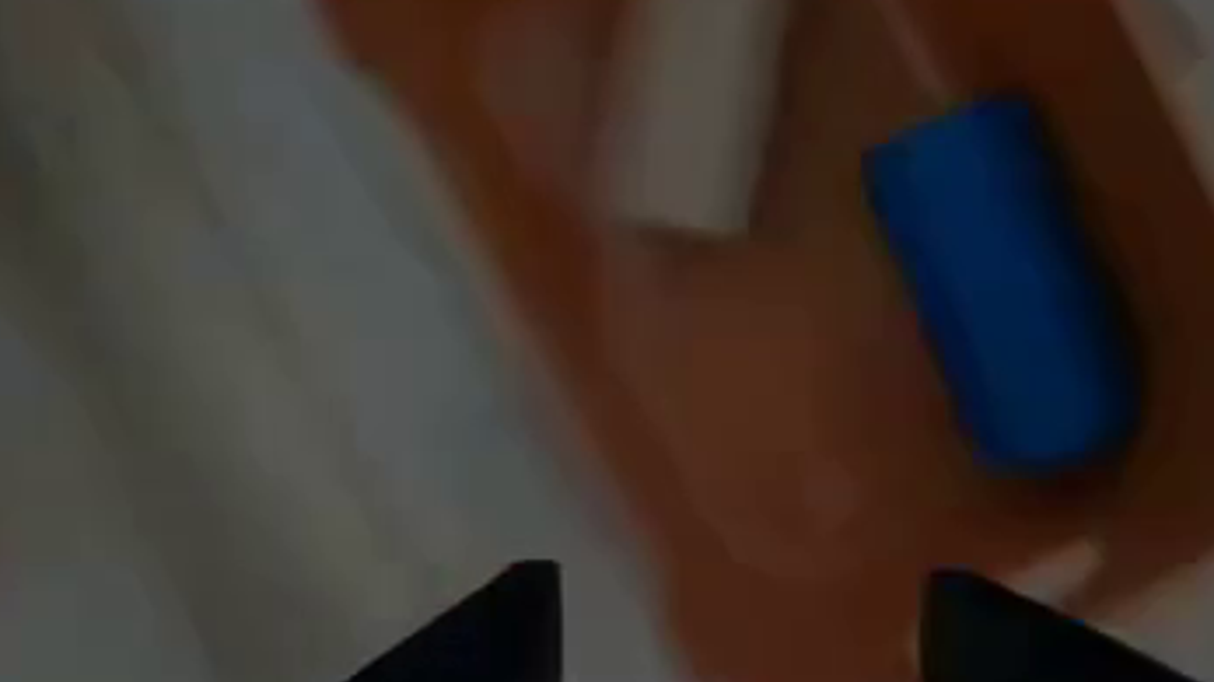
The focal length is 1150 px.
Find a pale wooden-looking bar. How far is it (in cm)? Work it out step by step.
Pixel: (690, 47)
Edge pixels: (624, 33), (779, 61)
Apparent size = sqrt((779 - 624)^2 + (61 - 33)^2) = 158 px
Physical size: about 2.8 cm
Depth = focal length * physical size / apparent size = 1150 * 2.8 / 158 = 20.4 cm
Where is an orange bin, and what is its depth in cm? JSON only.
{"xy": [1163, 197], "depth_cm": 19.4}
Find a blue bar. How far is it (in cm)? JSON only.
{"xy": [998, 278], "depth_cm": 19.9}
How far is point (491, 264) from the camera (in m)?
0.234
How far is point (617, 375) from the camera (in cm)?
23.1
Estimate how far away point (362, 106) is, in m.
0.234
